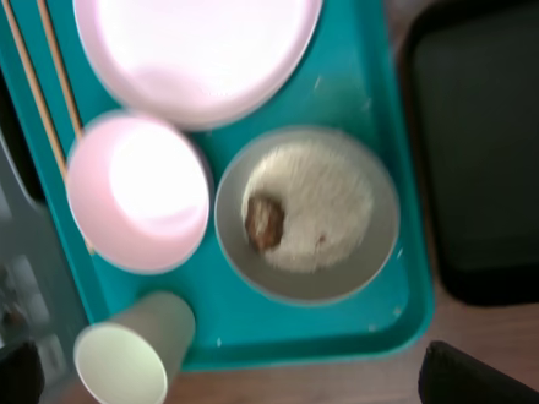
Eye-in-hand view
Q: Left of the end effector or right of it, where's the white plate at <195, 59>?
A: left
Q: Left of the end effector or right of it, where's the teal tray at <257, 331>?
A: right
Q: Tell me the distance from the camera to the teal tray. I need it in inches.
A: 13.7 inches
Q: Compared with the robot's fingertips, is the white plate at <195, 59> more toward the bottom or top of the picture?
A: top
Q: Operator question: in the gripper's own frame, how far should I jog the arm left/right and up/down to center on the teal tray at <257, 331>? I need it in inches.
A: right 1.0 inches / down 6.4 inches
